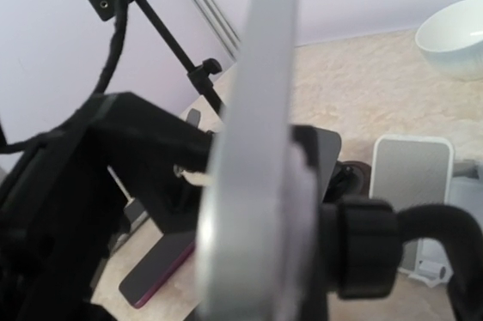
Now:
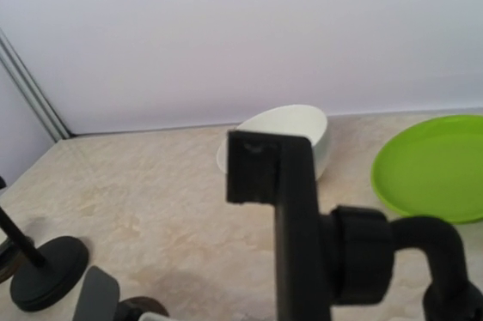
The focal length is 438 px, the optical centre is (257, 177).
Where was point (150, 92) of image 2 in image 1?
[333, 3]
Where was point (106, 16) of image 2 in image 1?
out of view
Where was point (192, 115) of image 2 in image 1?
[374, 23]
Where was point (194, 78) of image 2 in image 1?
out of view
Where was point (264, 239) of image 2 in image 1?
[461, 110]
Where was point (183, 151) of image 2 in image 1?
[370, 52]
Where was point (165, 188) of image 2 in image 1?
[357, 81]
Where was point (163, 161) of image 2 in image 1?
[351, 62]
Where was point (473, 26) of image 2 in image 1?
out of view
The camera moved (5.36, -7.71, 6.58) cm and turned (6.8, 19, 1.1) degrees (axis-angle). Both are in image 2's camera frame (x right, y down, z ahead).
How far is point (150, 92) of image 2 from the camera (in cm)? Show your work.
In image 1: (333, 3)
Lens distortion: too large to triangulate
Depth by eye ≈ 72.6 cm
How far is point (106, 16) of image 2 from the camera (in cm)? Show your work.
In image 1: out of view, so can't triangulate
Depth by eye ≈ 65.2 cm
